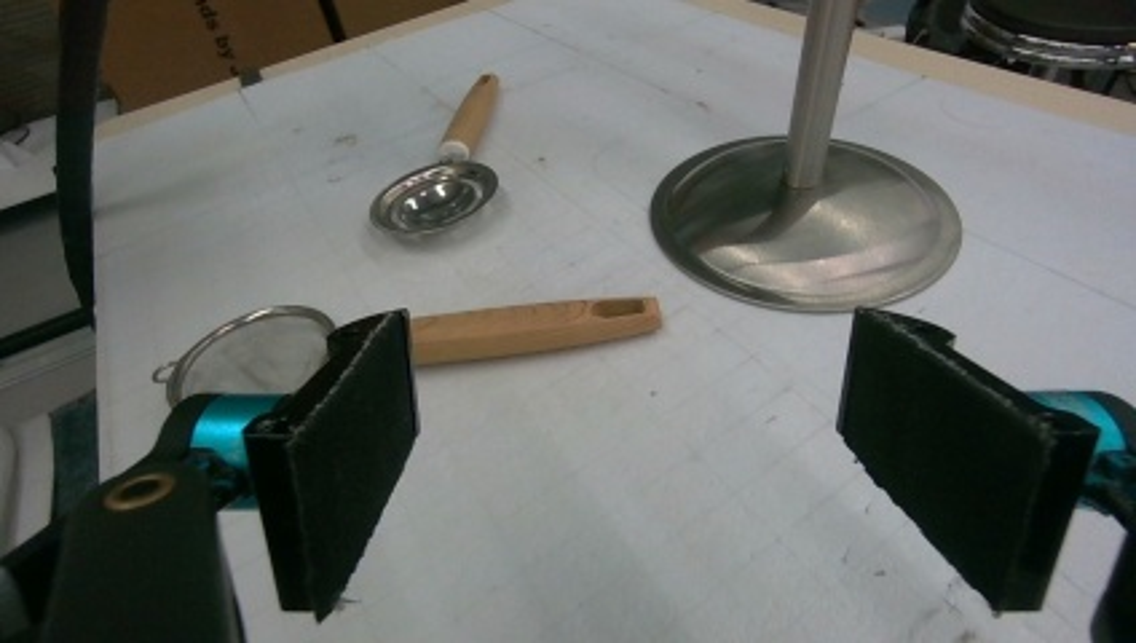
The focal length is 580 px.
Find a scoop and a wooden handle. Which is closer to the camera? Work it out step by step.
Scoop: at (435, 196), depth ~ 33.0 cm
Wooden handle: at (486, 333), depth ~ 23.8 cm
Compare the depths: 23.8 < 33.0
Closer to the camera: wooden handle
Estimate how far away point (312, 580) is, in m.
0.067
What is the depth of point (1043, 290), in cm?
23.5
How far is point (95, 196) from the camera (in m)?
0.412
